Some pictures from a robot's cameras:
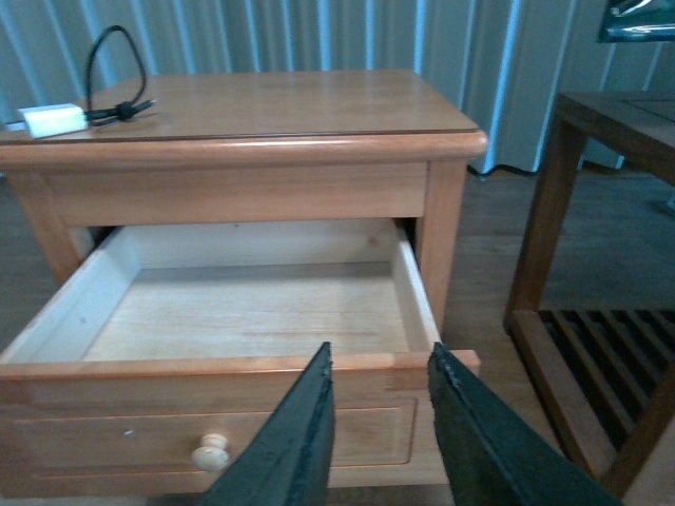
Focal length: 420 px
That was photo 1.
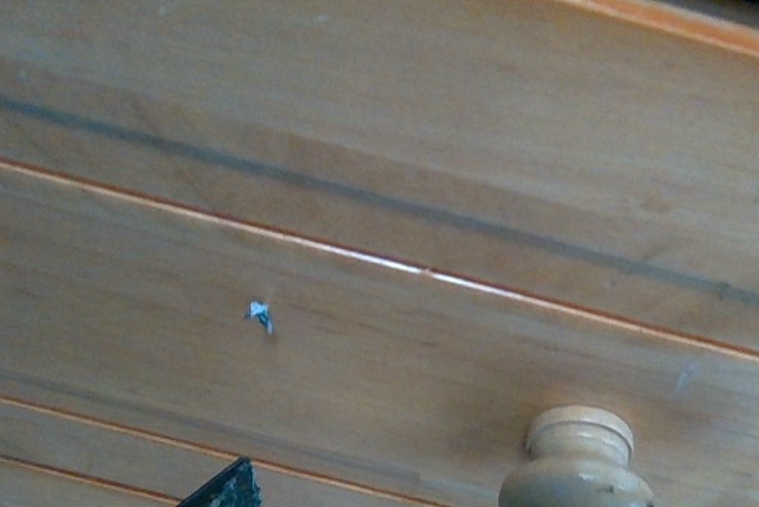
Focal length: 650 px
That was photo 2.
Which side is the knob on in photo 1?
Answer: left
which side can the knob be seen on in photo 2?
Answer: right
